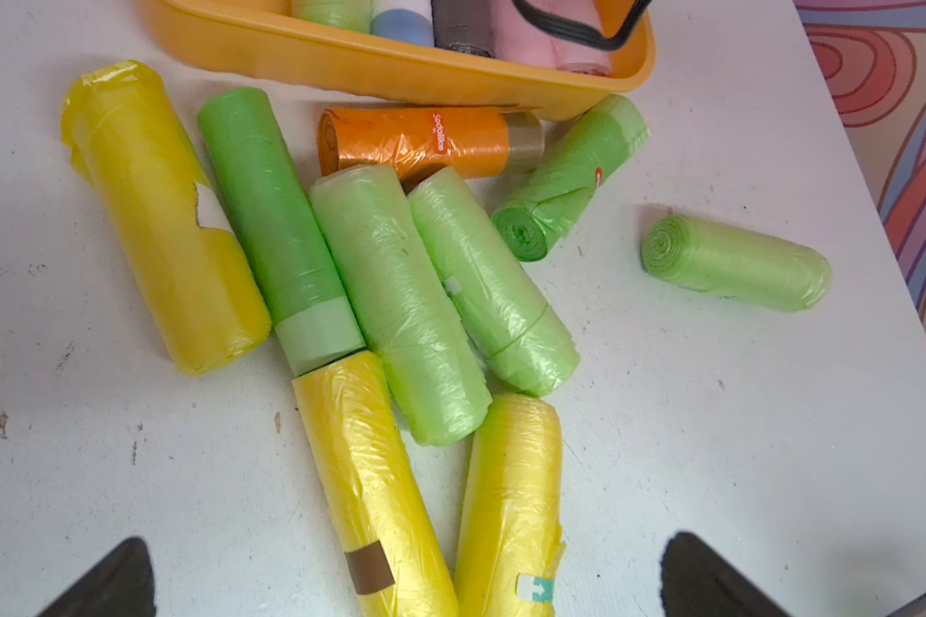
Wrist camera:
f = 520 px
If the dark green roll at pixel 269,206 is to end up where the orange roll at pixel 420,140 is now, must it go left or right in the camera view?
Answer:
right
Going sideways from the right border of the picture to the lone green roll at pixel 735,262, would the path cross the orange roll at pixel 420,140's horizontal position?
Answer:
no
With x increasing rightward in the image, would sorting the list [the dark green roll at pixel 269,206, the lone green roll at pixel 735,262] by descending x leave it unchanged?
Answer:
no
